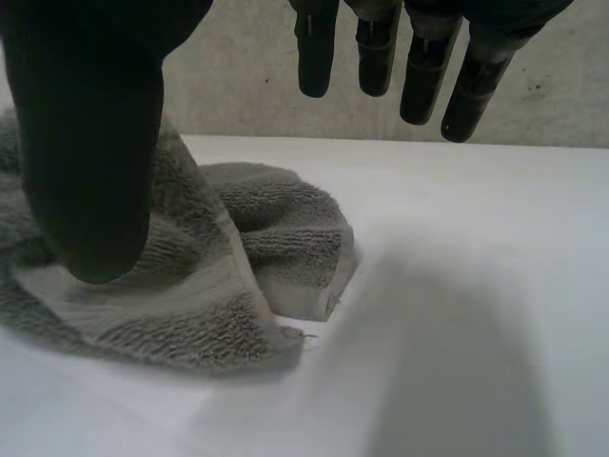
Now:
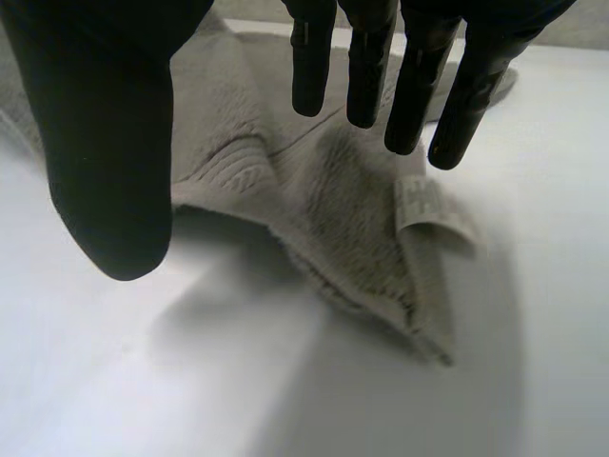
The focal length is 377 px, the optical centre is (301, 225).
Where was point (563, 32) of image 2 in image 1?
out of view
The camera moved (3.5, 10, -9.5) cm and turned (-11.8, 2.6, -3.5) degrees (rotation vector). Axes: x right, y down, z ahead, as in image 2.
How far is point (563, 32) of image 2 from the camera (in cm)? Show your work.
Match in image 1: out of view, so can't triangulate
Estimated depth ≈ 54.0 cm
